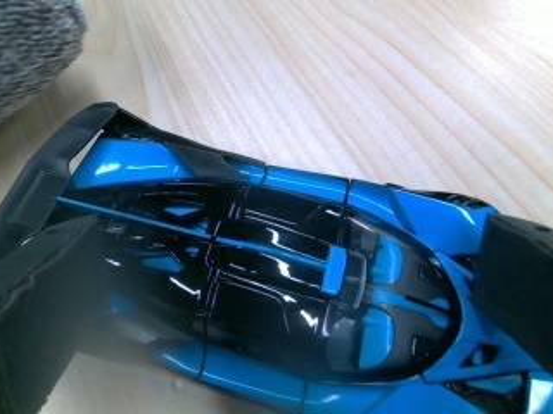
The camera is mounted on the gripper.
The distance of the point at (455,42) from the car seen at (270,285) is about 15 centimeters.
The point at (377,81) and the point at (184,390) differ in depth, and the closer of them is the point at (184,390).
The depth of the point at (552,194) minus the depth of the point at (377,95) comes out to -2 centimeters.
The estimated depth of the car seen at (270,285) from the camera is 9 centimeters.
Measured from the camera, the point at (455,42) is 17 centimeters away.
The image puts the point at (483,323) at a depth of 8 centimeters.
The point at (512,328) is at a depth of 7 centimeters.
